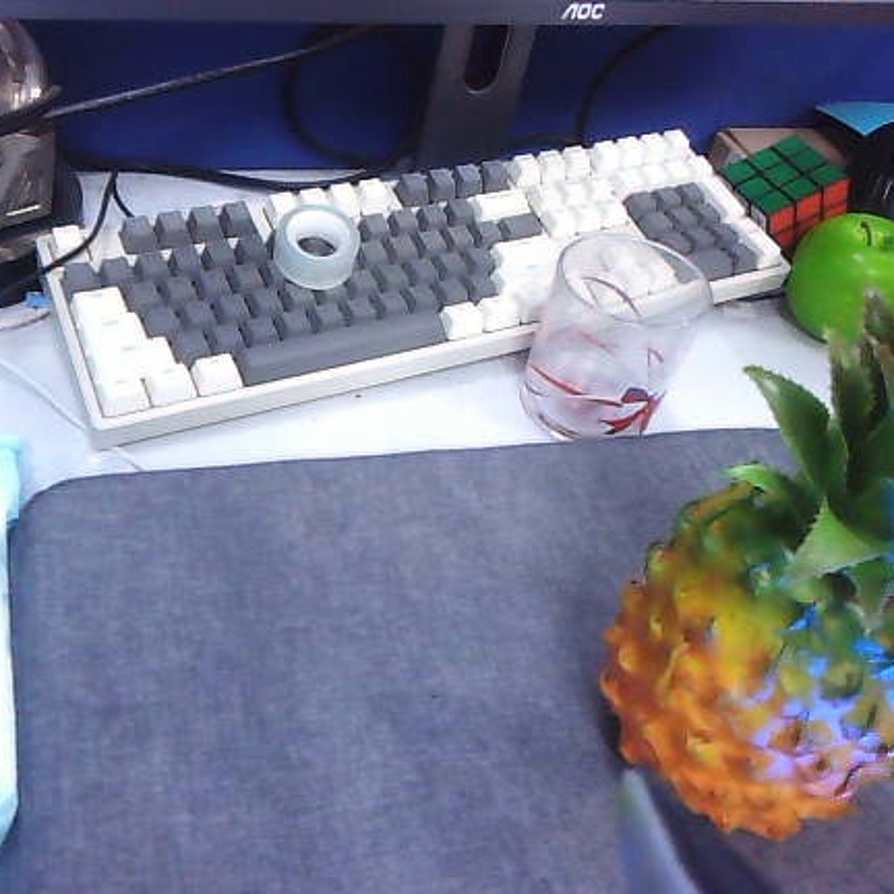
**Question:** What distance is the pineapple at [785, 640] from the robot's fingertips? Roughly is fine.
**Answer:** 9 in

**Question:** am i left of the keyboard at [183, 325]
**Answer:** No

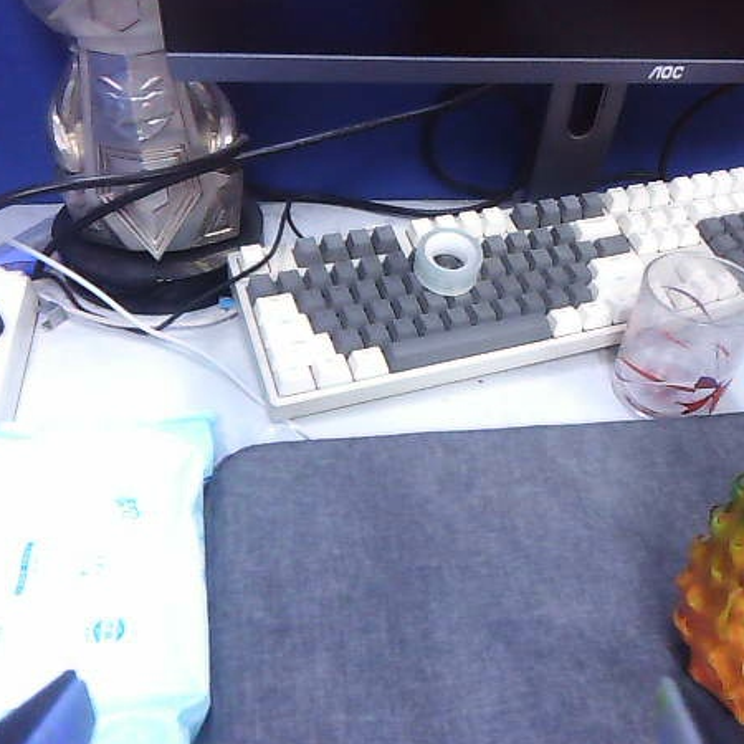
**Question:** What distance is the monitor at [569, 35] from the robot's fingertips? Roughly is fine.
**Answer:** 18 in

**Question:** am i left of the keyboard at [346, 328]
**Answer:** No

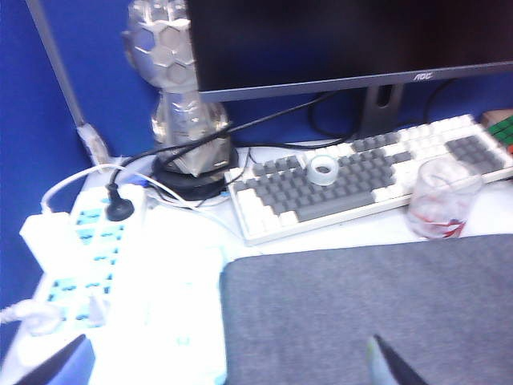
**Question:** What distance is the keyboard at [278, 204] from the robot's fingertips? Roughly is fine.
**Answer:** 17 in

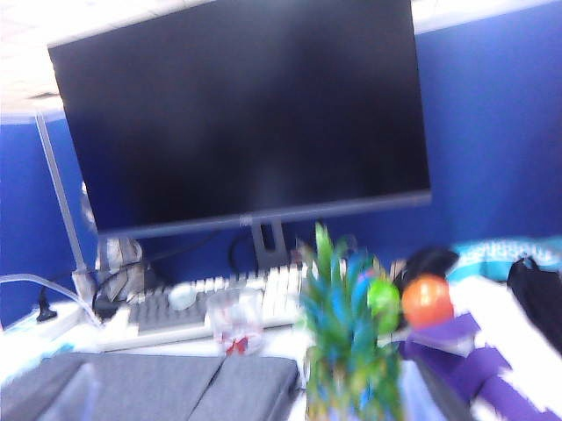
**Question:** What distance is the pineapple at [352, 385] from the robot's fingertips? Roughly is fine.
**Answer:** 9 in

